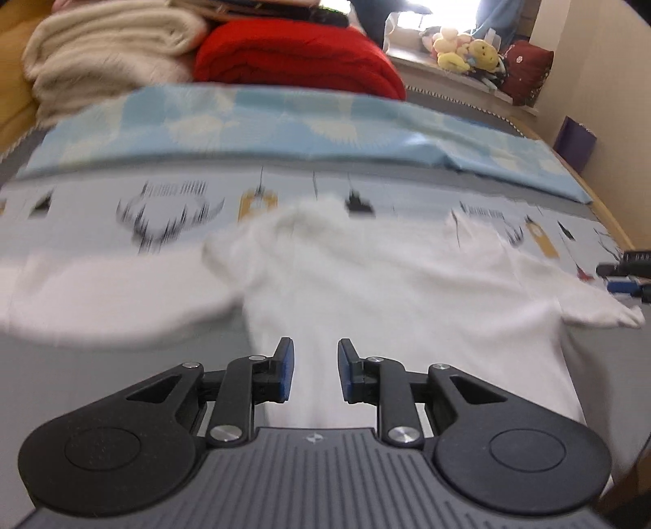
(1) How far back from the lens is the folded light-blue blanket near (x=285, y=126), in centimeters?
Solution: ~60.7 cm
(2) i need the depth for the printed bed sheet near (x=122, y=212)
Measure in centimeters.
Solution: ~41.0 cm
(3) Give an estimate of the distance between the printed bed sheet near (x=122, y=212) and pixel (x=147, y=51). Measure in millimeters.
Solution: ~503 mm
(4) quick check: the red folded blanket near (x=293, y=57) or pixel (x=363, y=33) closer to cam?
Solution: the red folded blanket near (x=293, y=57)
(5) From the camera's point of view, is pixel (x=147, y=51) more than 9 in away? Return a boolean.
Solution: true
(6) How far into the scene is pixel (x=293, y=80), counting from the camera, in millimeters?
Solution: ~641 mm
